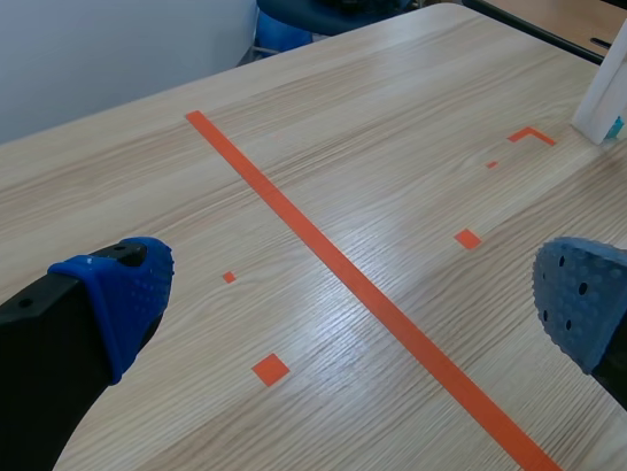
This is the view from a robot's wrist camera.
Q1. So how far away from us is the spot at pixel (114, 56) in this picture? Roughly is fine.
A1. The distance from the camera to the spot at pixel (114, 56) is 129 centimeters.

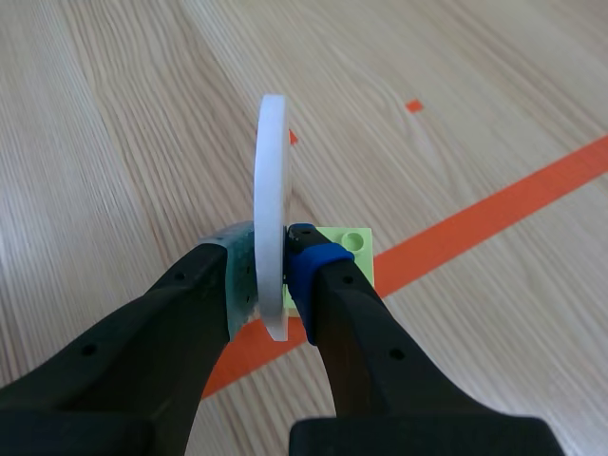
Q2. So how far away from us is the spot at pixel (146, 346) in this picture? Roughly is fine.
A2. The distance from the camera to the spot at pixel (146, 346) is 7 centimeters.

